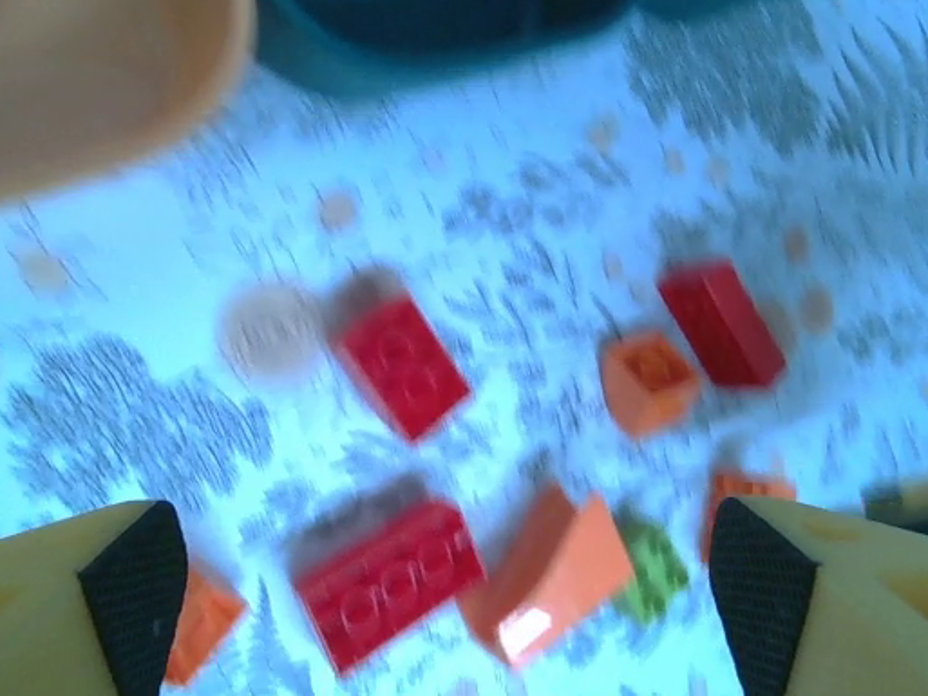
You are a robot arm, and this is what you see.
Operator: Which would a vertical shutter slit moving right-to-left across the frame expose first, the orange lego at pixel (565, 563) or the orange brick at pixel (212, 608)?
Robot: the orange lego
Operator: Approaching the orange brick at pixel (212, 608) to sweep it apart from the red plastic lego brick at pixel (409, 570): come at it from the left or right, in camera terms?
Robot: right
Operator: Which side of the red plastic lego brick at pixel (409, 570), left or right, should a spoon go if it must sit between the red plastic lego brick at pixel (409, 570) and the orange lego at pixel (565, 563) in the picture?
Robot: right
